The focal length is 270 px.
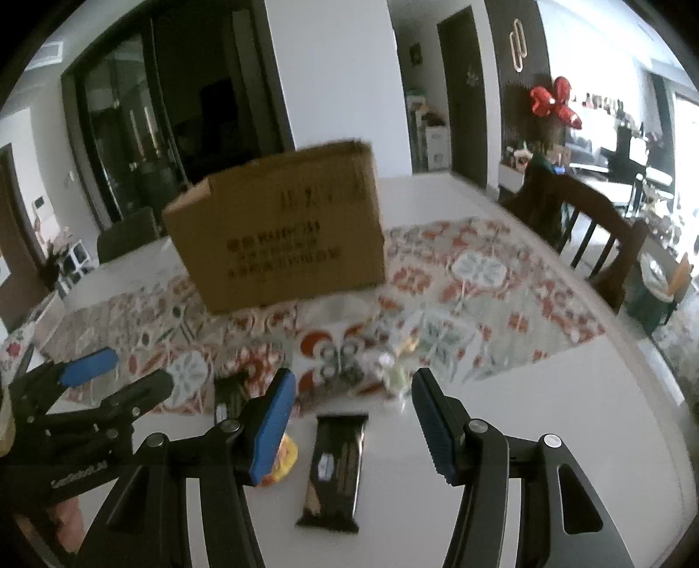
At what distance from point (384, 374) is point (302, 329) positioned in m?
0.112

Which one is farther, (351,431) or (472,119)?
(472,119)

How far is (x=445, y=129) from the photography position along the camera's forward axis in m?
2.790

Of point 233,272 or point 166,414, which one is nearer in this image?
point 166,414

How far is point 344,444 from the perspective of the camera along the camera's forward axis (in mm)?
172

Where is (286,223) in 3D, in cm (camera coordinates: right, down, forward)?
(-6.6, -7.5, 25.1)

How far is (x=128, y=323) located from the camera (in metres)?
0.353

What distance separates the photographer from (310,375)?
23.4 cm

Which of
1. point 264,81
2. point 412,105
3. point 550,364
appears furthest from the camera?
point 412,105

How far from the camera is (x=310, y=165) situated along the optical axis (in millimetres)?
215

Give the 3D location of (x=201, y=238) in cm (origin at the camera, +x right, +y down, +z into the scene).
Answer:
(-16.3, -6.6, 25.0)

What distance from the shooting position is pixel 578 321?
0.718 ft

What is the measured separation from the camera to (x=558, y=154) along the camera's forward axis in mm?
1652

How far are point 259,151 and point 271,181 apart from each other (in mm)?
1463

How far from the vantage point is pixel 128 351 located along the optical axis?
297mm

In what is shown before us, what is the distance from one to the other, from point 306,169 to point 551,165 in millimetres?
620

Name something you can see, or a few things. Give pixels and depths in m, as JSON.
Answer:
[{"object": "yellow packet", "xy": [284, 458], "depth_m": 0.162}, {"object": "dark snack bar", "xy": [334, 469], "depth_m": 0.157}]

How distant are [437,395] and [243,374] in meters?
0.206
